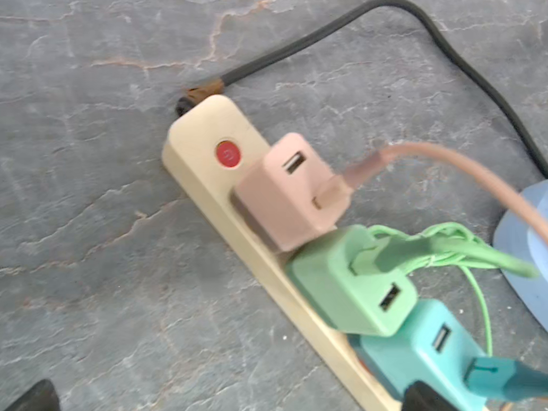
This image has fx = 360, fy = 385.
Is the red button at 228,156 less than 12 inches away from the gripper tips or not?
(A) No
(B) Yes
B
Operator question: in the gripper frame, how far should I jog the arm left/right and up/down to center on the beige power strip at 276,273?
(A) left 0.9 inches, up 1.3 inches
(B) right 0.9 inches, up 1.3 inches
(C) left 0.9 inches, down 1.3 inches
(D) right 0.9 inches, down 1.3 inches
D
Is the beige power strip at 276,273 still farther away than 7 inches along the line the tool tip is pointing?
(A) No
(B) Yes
A
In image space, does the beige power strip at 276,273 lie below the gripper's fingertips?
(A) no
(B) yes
A
